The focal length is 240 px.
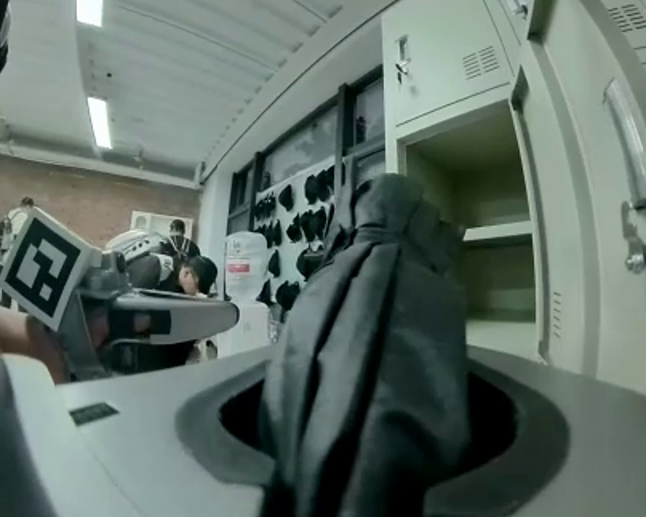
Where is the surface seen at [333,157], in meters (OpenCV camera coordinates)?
(0.065, -0.803, 1.832)

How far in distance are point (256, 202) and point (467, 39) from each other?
9.493 feet

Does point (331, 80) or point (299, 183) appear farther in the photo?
point (299, 183)

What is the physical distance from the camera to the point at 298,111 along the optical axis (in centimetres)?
211.7

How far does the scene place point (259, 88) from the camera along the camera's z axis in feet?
7.087

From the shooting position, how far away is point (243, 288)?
169.1 cm

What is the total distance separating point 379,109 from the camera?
5.130 feet

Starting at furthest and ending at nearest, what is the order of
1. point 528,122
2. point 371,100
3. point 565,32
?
point 371,100
point 528,122
point 565,32

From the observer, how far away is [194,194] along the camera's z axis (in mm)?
4113

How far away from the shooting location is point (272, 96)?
2032 mm

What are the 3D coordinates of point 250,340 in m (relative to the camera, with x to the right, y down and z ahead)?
(-0.497, 0.550, 1.639)

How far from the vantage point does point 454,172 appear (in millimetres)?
627

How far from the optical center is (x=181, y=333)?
192 mm

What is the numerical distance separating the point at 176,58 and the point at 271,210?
1768 mm

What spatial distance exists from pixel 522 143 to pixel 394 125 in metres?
0.281

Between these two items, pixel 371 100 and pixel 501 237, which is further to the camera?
pixel 371 100

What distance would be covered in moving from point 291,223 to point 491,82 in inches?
81.66
